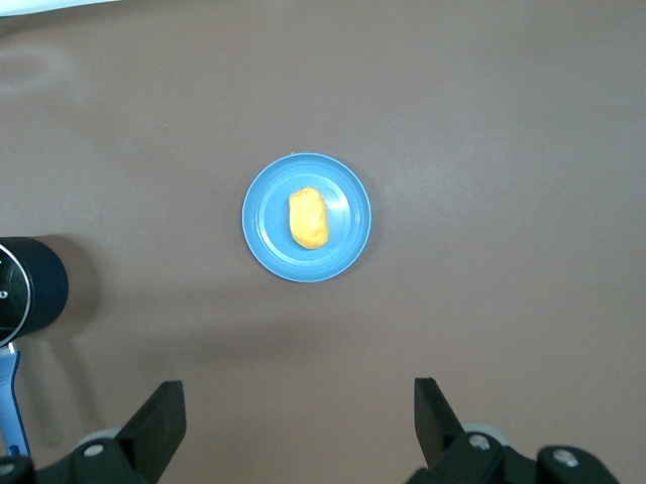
So how long's the potato? Roughly is fine. Don't use digits. -> nine centimetres
Tell me if the potato would slide into a 8 centimetres opening without touching the sides. Answer yes or no. -> yes
the depth at the pot? Roughly is fine. Don't use digits. -> fifty-six centimetres
If I'm looking through this camera, how far away is the potato? Roughly is fine. Don't use digits. -> fifty-seven centimetres
